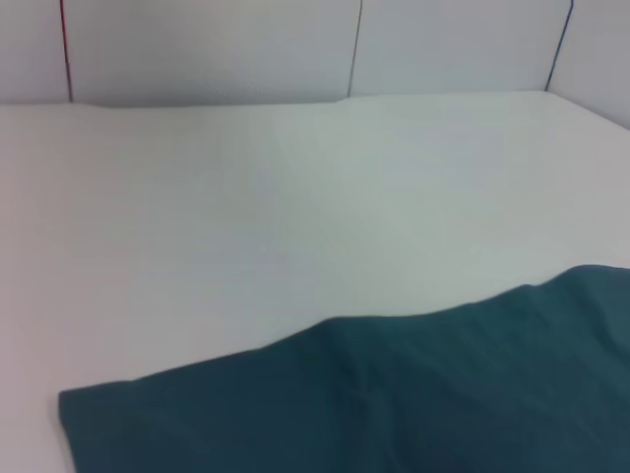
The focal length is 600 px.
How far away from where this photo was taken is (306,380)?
14.96 inches

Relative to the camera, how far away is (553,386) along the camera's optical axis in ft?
1.35

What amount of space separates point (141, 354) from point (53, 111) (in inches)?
18.04

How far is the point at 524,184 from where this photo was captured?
69.7 cm

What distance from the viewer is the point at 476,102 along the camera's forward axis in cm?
94.6

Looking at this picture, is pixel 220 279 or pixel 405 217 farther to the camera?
pixel 405 217

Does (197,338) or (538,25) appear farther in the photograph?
(538,25)

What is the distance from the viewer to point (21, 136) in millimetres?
667

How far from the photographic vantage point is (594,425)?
1.265ft

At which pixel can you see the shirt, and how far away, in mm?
(394,393), 383 mm

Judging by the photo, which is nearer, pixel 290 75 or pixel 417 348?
pixel 417 348

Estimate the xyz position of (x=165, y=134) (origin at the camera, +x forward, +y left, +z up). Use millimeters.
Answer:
(714, 169, 126)

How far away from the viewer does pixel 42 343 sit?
15.58 inches

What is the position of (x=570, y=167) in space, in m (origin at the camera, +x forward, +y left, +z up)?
(0.760, -0.328, 0.093)

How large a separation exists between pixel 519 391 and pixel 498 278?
0.14 metres

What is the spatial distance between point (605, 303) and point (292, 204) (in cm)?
29.1

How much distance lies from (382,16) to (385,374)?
2.020ft

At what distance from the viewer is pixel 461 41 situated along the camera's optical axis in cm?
92.6
